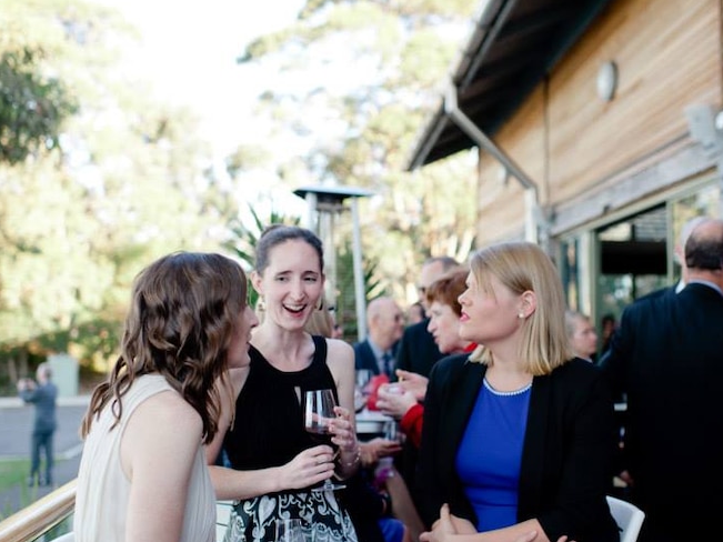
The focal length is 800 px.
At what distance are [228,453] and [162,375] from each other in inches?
32.0

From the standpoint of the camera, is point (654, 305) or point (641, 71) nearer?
point (654, 305)

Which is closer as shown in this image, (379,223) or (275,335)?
(275,335)

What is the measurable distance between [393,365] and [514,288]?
2.99 meters

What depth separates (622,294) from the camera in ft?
26.3

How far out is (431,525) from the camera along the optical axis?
2.34 m

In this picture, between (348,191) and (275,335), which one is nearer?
(275,335)

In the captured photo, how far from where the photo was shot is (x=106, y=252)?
27519 mm

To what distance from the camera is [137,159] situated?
28535mm

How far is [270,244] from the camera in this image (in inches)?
101

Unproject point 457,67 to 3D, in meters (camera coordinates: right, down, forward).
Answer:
(0.96, -2.04, 8.05)

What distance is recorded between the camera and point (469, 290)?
238 cm

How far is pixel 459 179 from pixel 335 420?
24521 mm

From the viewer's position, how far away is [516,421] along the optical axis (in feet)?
7.38

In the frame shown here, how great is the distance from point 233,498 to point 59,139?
614 cm

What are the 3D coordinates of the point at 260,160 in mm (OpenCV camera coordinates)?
(-3379, -3702, 27225)

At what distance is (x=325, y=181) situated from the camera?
26184mm

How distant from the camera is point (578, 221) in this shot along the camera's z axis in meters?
7.90

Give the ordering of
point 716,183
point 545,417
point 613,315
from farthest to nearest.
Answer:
point 613,315 → point 716,183 → point 545,417

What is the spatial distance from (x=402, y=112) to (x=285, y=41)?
4407mm

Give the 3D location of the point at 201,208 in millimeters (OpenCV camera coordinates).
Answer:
(-5996, -2351, 30545)

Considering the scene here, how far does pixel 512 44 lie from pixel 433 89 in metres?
16.9

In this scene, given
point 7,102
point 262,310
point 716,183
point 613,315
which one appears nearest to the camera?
point 262,310
